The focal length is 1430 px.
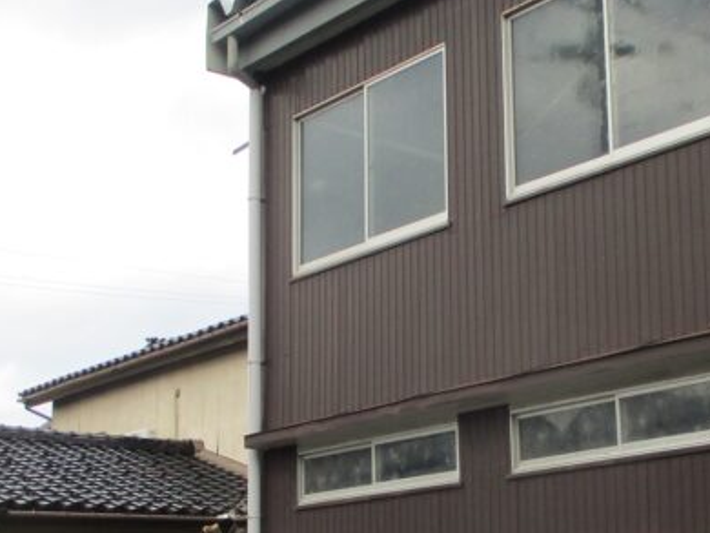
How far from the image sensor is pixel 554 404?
847 centimetres

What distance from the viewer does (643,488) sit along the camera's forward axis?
7754mm

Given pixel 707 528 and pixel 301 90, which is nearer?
pixel 707 528

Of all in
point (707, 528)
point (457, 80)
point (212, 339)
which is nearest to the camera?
point (707, 528)

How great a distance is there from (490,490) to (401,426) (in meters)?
0.95

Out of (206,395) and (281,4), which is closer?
(281,4)

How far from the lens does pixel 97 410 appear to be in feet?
74.3

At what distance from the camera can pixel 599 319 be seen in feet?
26.9

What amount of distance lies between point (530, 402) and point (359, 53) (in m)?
3.31

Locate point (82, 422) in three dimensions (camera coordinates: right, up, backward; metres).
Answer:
(-4.29, -2.49, -22.91)

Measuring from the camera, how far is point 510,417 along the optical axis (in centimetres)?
875

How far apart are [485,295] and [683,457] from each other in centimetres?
197

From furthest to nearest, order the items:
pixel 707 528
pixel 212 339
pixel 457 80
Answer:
pixel 212 339 → pixel 457 80 → pixel 707 528

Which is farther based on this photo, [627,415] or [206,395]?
[206,395]

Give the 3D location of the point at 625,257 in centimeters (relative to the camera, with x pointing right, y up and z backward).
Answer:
(154, 5, -814)

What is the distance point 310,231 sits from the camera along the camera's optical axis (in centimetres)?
1095

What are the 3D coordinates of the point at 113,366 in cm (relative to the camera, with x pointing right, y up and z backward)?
(-357, -151, -2159)

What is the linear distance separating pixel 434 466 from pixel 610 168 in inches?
91.6

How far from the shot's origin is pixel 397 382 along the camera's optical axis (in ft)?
31.6

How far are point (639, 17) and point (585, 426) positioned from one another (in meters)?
2.41

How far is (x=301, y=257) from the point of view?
35.9ft

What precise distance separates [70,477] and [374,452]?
25.9 feet

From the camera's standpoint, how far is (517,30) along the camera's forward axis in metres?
9.36
